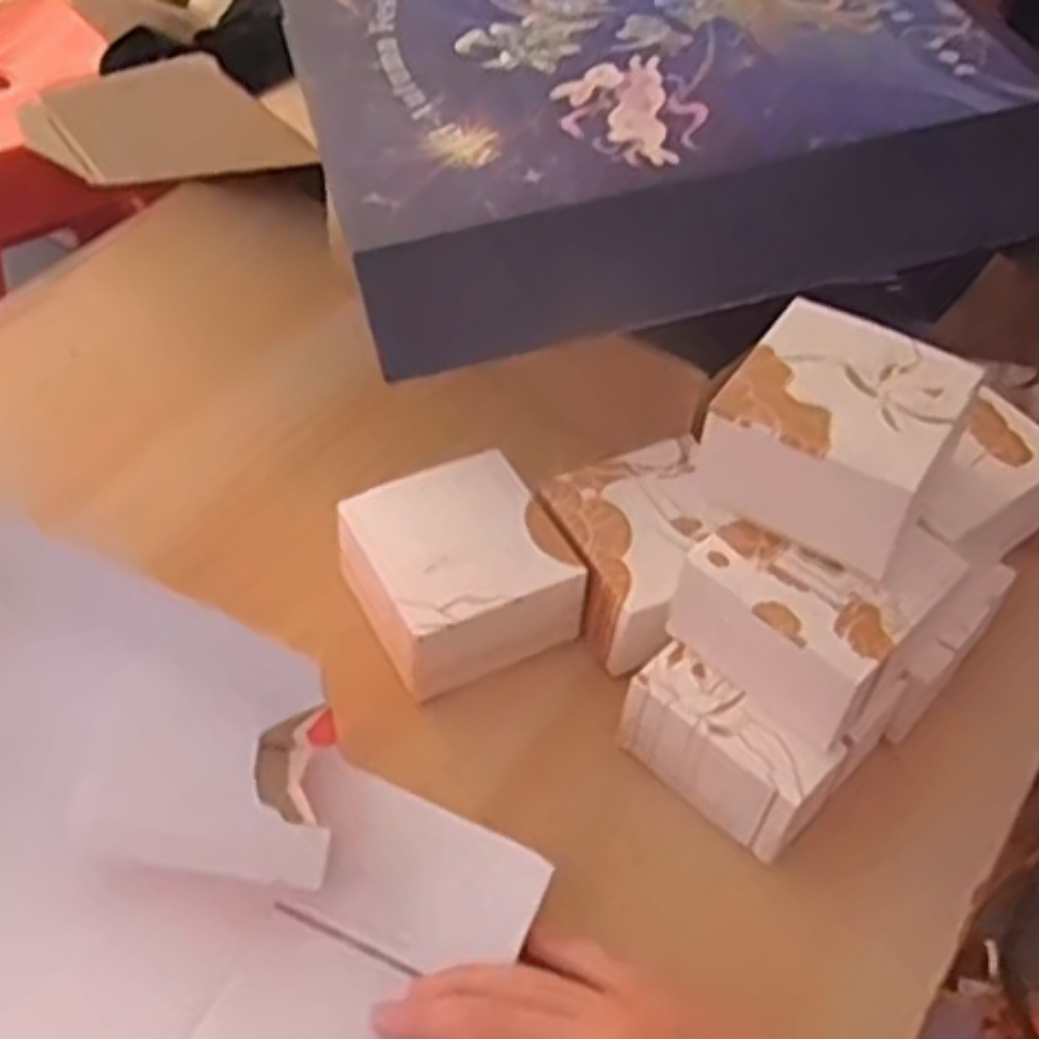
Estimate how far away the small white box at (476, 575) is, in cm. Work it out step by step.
Opposite edges: (384, 650), (584, 567)
Actual size ≈ 10.0 cm
Size in pixels = sqrt((584 - 384)^2 + (650 - 567)^2) = 217 px
Focal length ≈ 1260 px
Depth = focal length * actual size / size in pixels = 1260 * 10.0 / 217 = 58.1 cm
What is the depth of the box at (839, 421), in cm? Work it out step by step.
Opposite edges: (726, 381), (931, 477)
Actual size ≈ 9.3 cm
Size in pixels = sqrt((931 - 726)^2 + (477 - 381)^2) = 226 px
Depth = focal length * actual size / size in pixels = 1260 * 9.3 / 226 = 51.8 cm
